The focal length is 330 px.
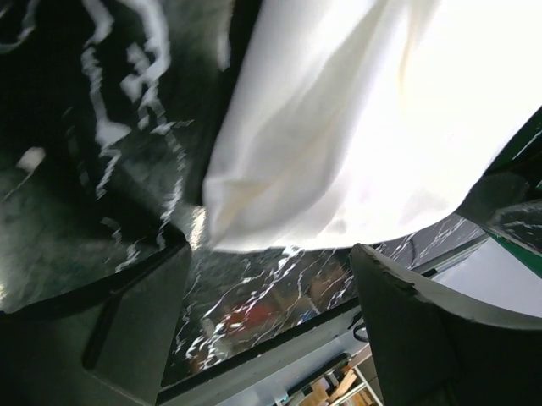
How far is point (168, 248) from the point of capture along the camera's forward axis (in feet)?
0.431

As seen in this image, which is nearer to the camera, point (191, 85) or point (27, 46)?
point (27, 46)

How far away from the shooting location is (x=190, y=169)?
120 millimetres

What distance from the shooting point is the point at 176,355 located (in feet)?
0.799

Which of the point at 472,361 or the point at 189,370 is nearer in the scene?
the point at 472,361

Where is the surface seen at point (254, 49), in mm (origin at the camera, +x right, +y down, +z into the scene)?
(-5, -46, 97)

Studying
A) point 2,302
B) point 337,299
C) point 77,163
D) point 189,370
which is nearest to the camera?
point 77,163

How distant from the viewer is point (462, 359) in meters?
0.068

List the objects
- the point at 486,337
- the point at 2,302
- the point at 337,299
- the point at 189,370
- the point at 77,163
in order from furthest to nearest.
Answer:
1. the point at 337,299
2. the point at 189,370
3. the point at 2,302
4. the point at 77,163
5. the point at 486,337

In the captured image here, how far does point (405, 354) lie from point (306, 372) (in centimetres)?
67.2

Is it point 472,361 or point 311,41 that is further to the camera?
point 311,41

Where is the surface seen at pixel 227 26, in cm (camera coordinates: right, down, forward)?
(-1.2, -4.9, 8.9)

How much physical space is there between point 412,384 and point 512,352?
4.6 centimetres

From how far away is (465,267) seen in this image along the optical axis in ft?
2.571

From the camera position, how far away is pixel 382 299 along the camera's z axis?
112 millimetres

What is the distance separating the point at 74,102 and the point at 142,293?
0.182ft

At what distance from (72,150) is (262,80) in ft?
0.195

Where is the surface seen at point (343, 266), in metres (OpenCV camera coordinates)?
(0.065, 0.056, 0.302)

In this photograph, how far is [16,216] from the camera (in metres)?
0.096

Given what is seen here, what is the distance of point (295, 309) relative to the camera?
0.323 metres

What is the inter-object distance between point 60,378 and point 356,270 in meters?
0.109

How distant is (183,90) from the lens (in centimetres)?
9.6

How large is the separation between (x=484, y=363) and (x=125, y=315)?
0.083 m
